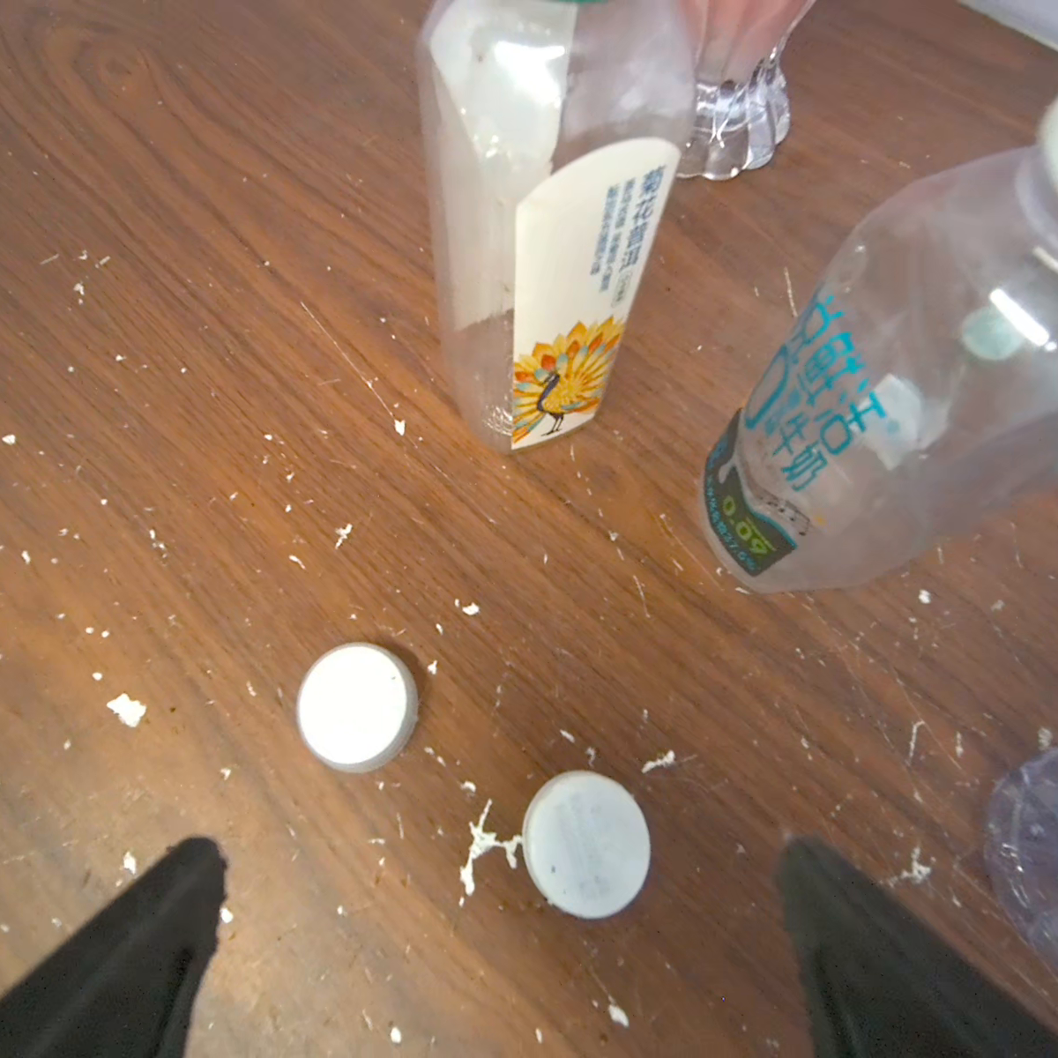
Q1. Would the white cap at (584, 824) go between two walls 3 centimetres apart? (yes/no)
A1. No.

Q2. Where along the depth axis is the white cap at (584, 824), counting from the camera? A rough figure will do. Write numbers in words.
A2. Nineteen centimetres.

